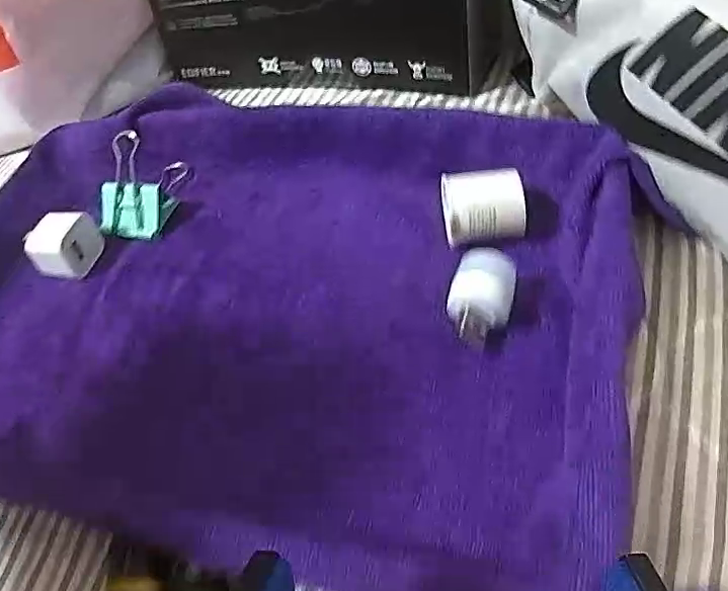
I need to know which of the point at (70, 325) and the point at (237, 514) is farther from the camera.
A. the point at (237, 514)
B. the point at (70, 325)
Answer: B
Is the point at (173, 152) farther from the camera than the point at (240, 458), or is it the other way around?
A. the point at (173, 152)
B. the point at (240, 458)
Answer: A
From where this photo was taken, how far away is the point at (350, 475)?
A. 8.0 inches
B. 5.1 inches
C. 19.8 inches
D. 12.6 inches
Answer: A
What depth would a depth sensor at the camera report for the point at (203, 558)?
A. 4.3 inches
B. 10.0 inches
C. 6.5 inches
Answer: C
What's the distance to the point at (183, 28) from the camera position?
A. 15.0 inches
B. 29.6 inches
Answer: A
